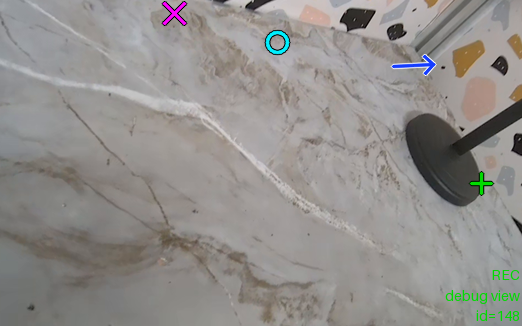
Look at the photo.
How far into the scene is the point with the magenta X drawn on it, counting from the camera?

32.5 centimetres from the camera.

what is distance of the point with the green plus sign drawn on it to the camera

43.1 centimetres.

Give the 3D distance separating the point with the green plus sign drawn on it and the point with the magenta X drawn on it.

38.0 centimetres or so.

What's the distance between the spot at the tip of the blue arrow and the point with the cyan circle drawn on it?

About 33.2 centimetres.

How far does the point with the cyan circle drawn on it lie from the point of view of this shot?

It's 38.6 centimetres away.

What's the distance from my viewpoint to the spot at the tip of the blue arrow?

59.0 centimetres.

